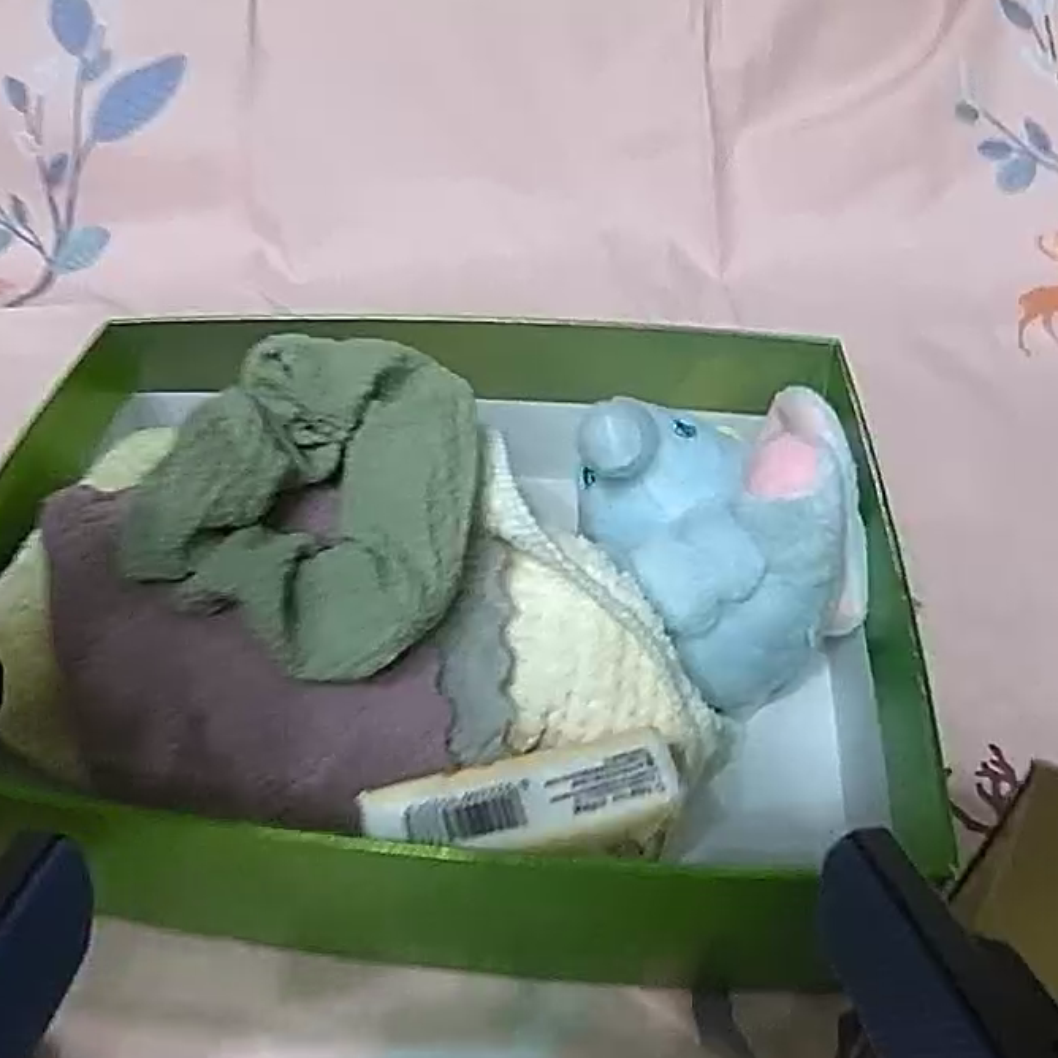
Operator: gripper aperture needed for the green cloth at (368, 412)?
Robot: 7.9 cm
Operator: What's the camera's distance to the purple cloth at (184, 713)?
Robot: 23.5 cm
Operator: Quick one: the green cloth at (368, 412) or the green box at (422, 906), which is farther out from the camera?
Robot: The green cloth
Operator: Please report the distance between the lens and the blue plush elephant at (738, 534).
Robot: 25.1 cm
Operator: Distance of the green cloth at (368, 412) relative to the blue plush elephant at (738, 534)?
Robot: 10.3 cm
